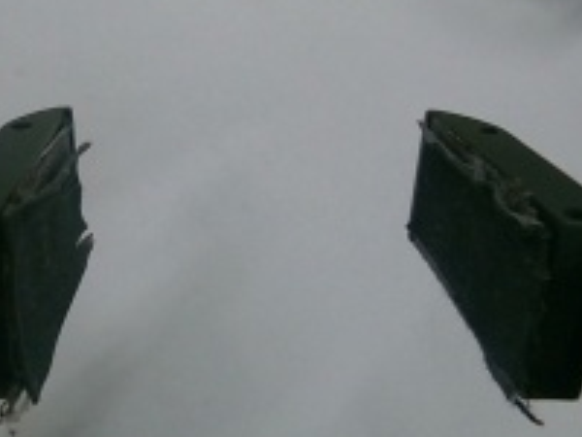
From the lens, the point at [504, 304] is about 9 cm away.
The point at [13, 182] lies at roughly 8 cm from the camera.
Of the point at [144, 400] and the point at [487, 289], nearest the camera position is the point at [487, 289].
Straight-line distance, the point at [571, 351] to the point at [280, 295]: 9 cm.
